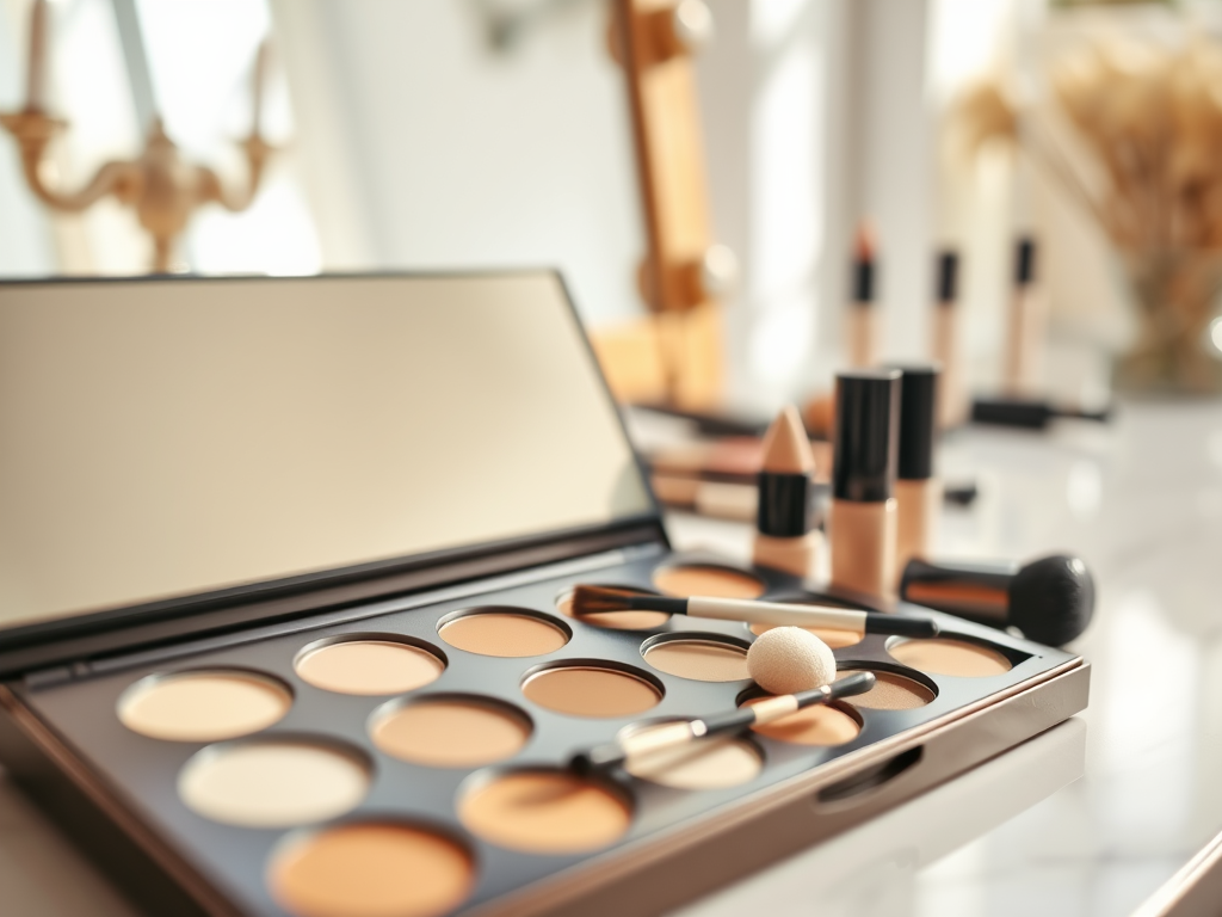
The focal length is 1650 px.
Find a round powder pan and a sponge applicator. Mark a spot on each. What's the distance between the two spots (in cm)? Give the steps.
Round powder pan: at (545, 811), depth ≈ 30.4 cm
Sponge applicator: at (790, 660), depth ≈ 34.3 cm
Difference across the image ≈ 5.4 cm
Depth difference = 34.3 - 30.4 = 3.9 cm
Straight-line distance = √(difference across the image² + depth difference²) = √(5.4² + 3.9²) = 6.7 cm
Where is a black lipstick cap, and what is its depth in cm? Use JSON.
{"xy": [865, 435], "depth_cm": 41.7}
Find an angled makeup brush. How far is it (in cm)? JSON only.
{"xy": [752, 613], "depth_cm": 37.6}
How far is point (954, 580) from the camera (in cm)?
41.7
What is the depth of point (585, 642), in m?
0.370
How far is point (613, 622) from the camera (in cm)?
38.9
